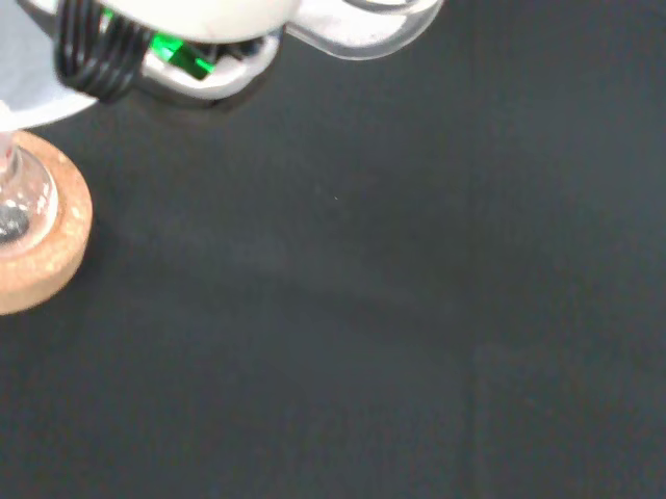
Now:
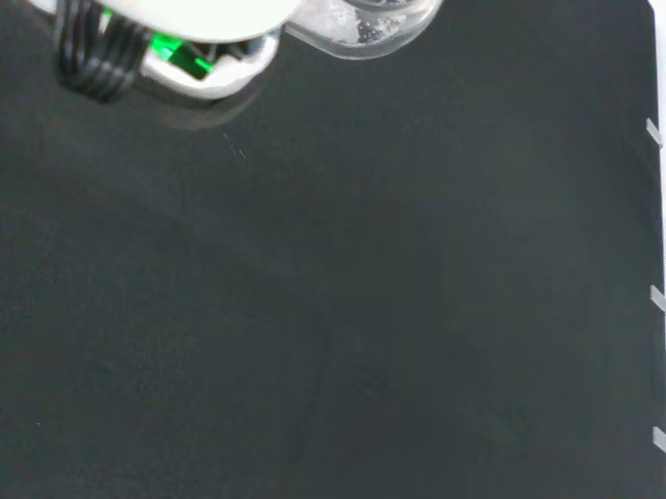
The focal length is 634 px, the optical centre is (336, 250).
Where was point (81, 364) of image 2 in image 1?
[239, 431]
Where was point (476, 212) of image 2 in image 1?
[598, 189]
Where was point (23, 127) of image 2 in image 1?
[143, 233]
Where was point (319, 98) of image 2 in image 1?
[400, 126]
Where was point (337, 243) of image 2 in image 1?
[454, 260]
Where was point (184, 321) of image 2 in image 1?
[323, 371]
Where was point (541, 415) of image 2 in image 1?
out of view
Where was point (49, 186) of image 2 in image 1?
[176, 278]
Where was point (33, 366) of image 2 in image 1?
[199, 441]
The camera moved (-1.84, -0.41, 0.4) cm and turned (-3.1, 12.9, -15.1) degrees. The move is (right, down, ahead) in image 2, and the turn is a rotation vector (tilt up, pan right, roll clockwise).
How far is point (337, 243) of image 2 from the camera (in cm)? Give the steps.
In image 1: (454, 260)
Lens distortion: small
With the camera's turn undone = (454, 260) rotated by (3.1, -12.9, 15.1) degrees = (309, 237)
Disparity in x = 309 - 337 = -28 px
Pixels from centre = 309 - 336 = -27 px
Depth = (focal length * move right - pixels from centre * move ahead) / disparity = (634 * (-1.84) - (-27) * 0.4) / (-28) = (-1166.56 - (-10.8)) / (-28) = -1155.76 / (-28) = 41.3 cm
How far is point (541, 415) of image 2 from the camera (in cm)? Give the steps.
In image 1: out of view, so can't triangulate
Depth ≈ 53.8 cm
